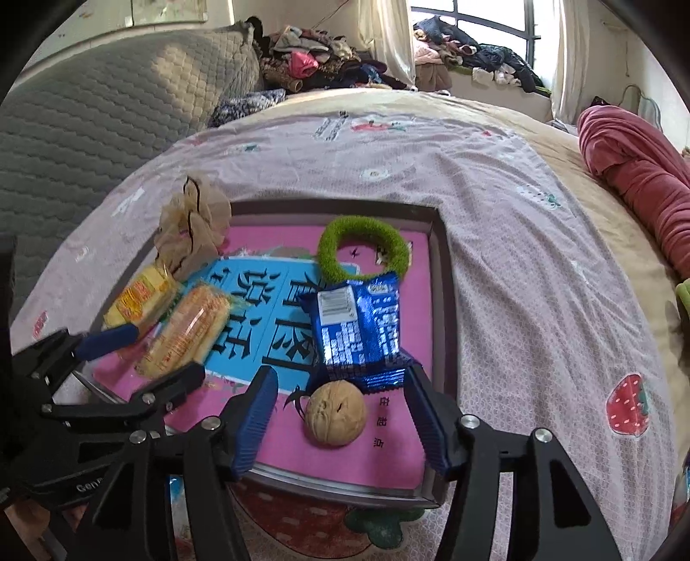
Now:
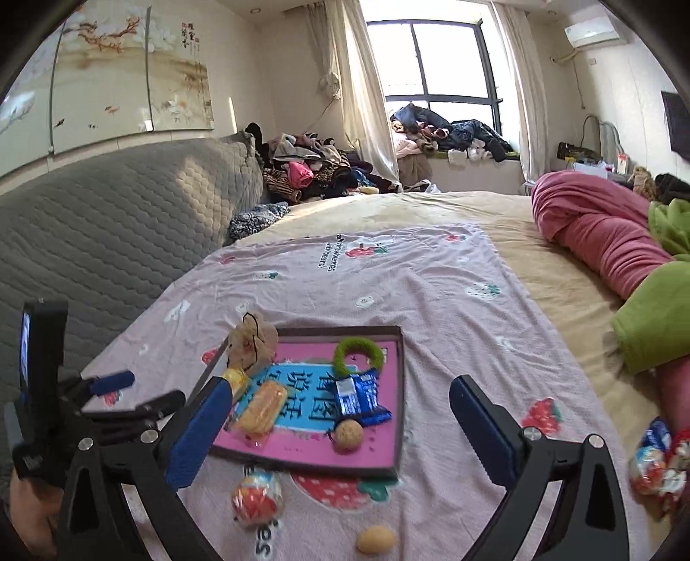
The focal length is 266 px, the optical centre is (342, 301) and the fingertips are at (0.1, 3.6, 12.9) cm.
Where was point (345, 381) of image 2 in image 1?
[335, 293]
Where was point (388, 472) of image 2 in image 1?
[411, 504]
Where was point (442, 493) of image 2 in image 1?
[500, 541]
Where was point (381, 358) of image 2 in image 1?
[405, 257]
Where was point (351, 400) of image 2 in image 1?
[345, 335]
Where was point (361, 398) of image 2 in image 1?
[366, 332]
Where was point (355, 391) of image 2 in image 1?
[355, 315]
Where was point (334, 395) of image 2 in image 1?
[312, 319]
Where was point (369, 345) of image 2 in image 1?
[384, 230]
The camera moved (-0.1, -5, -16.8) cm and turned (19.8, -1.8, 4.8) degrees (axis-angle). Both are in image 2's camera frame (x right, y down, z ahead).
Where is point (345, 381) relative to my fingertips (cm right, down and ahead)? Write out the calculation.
Same point in image 1: (335, 293)
Lens distortion: small
With the camera's turn undone = (335, 293) rotated by (-19.8, 1.8, -4.8) degrees = (347, 388)
Parallax in y = 388 - 381 = 7 px, too small to triangulate
Estimated depth ~ 32.4 cm
Right of the camera ~ 0.3 cm
Down from the camera ~ 10.0 cm
From the fingertips = (right, down, depth) - fingertips = (0.3, 10.0, 32.4) - (0.1, 3.6, 12.9) = (0.2, 6.4, 19.5) cm
Between the fingers? no
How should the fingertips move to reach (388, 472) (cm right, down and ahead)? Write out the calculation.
Same point in image 1: (411, 504)
Lens distortion: large, but it mostly cancels out here
With the camera's turn undone = (411, 504) rotated by (-19.8, 1.8, -4.8) degrees = (484, 706)
Parallax in y = 706 - 472 = 234 px
Pixels from centre = 706 - 301 = 405 px
Depth = (focal length * move down - pixels from centre * move ahead) / parallax = (266 * (-5) - 405 * (-16.8)) / 234 = (-1330 - (-6804)) / 234 = 5474 / 234 = 23.4 cm
Right of the camera ~ 4.9 cm
Down from the camera ~ 17.9 cm
From the fingertips = (right, down, depth) - fingertips = (4.9, 17.9, 23.4) - (0.1, 3.6, 12.9) = (4.8, 14.3, 10.5) cm
Between the fingers? no
